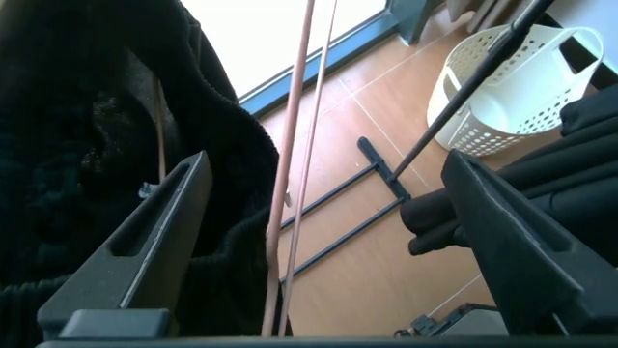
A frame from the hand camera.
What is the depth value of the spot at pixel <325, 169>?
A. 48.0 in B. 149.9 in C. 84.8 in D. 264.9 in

A.

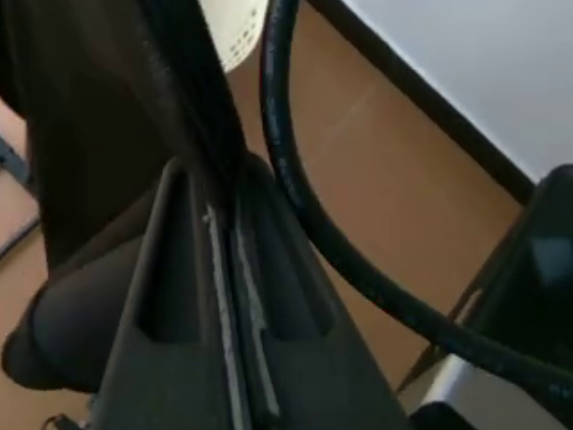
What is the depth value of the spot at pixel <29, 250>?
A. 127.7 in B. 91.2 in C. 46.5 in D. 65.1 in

C.

